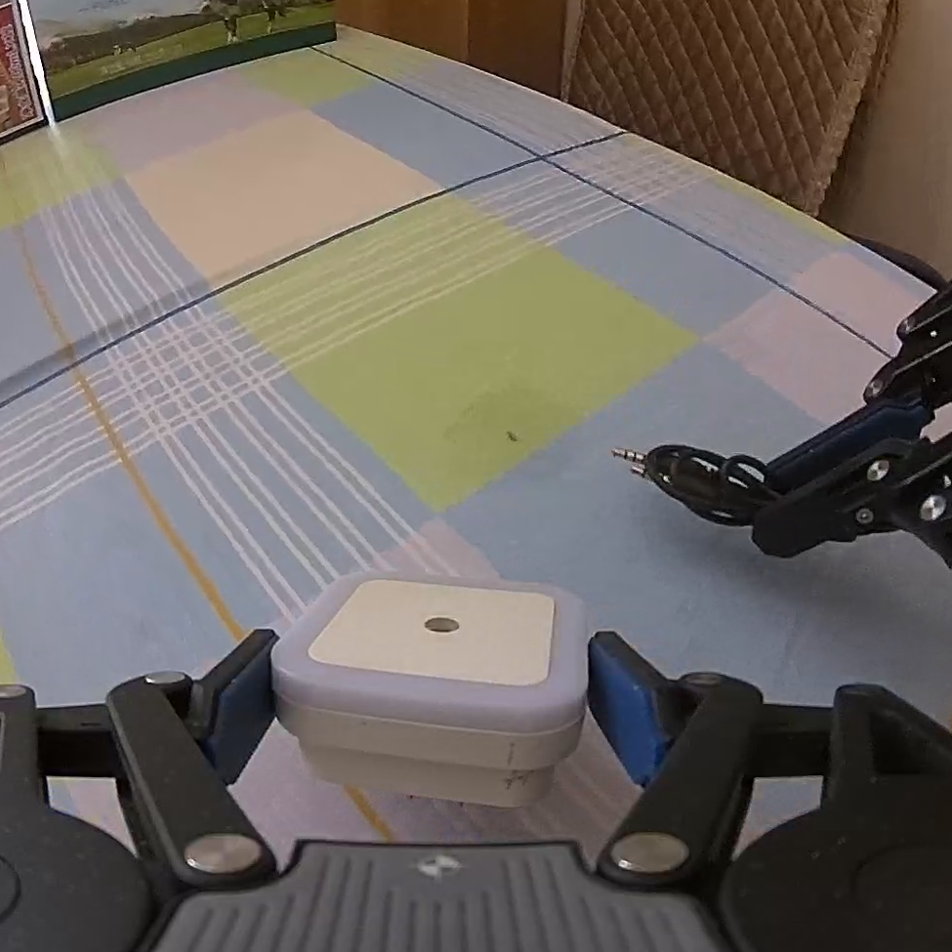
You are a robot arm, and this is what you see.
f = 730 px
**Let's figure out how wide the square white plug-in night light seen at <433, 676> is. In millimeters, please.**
55 millimeters

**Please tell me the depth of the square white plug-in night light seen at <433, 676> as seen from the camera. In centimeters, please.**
12.2 centimeters

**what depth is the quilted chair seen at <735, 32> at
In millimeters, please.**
703 millimeters

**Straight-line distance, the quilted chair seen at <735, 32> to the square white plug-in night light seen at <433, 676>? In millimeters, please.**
876 millimeters

